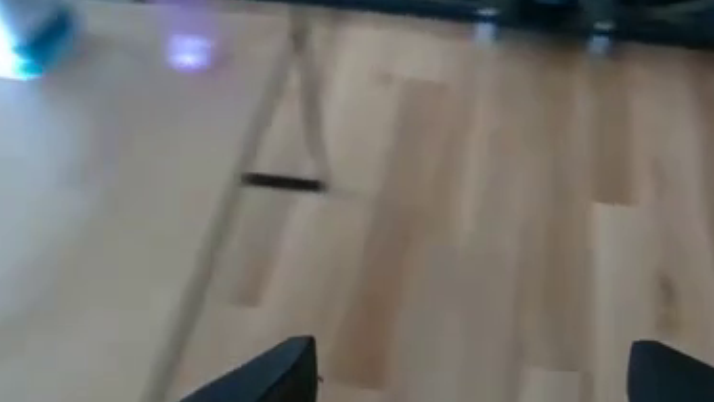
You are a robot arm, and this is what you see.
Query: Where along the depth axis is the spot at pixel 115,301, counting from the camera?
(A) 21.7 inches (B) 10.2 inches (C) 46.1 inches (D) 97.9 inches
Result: (B)
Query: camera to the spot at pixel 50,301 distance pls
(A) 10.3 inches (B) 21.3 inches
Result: (A)
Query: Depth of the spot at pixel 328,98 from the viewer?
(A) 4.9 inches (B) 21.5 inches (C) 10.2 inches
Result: (B)
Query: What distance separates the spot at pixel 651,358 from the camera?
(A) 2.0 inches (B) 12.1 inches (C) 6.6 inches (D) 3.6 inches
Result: (D)
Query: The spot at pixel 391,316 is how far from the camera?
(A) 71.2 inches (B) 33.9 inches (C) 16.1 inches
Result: (C)
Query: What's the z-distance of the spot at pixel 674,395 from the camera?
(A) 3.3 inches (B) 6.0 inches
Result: (A)
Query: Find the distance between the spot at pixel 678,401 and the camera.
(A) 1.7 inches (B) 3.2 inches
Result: (B)
